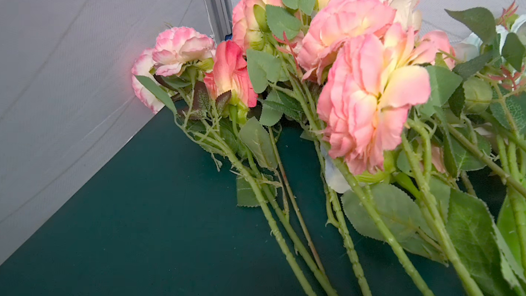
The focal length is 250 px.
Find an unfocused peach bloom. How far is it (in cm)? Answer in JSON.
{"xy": [182, 46], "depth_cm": 25.1}
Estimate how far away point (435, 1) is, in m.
0.332
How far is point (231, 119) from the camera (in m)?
0.254
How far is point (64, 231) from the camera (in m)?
0.201
